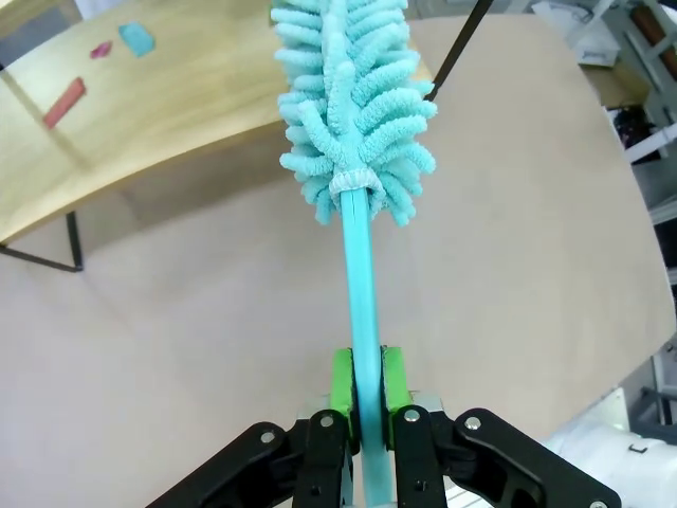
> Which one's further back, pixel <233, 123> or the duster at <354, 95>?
Pixel <233, 123> sits farther back.
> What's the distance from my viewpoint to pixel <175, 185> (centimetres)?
Approximately 41.2 cm.
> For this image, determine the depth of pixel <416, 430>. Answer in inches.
Approximately 3.8 in.
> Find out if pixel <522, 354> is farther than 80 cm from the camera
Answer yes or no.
No.
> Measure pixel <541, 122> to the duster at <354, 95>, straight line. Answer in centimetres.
I get 48.0 cm.
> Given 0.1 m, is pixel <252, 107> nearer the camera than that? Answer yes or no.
No.
